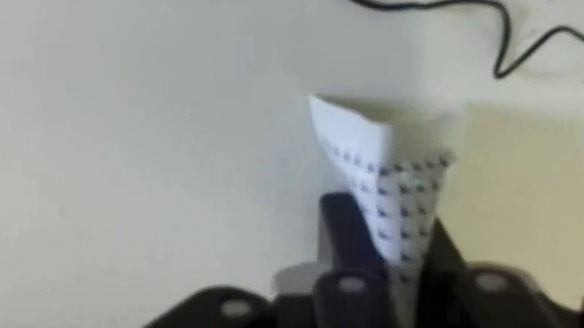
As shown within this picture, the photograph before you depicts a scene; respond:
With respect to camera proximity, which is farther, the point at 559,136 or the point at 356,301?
the point at 559,136

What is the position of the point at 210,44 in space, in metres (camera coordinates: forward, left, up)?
(0.156, 0.016, 0.023)

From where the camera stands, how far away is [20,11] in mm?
151

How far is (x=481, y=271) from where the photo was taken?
0.13 m

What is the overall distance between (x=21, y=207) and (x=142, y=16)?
48 mm

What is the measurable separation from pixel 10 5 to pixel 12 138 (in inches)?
1.06

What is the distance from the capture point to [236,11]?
0.504 feet

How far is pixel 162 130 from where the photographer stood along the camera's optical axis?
0.16 m

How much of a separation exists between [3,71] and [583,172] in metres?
0.12

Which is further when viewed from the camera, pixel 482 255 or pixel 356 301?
pixel 482 255

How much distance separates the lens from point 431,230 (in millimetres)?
149

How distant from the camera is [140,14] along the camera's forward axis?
0.15 m

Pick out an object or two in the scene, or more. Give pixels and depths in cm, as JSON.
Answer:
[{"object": "paper", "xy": [390, 170], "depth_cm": 14.8}]

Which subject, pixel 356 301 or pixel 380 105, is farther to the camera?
pixel 380 105

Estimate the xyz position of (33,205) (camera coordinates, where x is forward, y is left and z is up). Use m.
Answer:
(0.166, 0.053, -0.008)

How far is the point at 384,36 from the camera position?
0.516ft

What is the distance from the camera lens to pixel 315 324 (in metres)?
0.13

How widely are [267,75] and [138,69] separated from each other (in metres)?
0.03
